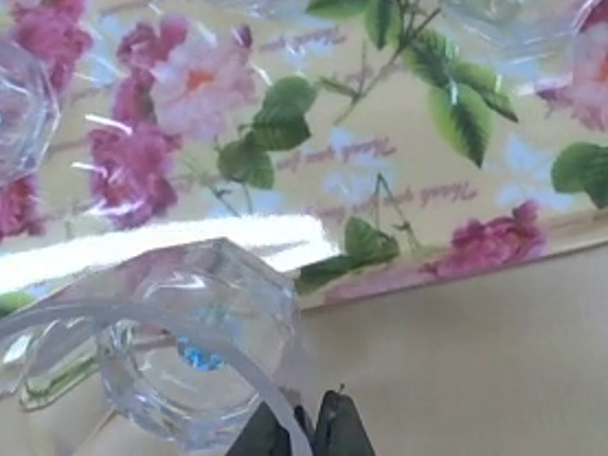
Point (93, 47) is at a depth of 10.8 inches.
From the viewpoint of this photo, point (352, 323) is 9.8 inches away.
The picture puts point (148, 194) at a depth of 10.5 inches.
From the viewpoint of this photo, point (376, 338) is 9.7 inches away.
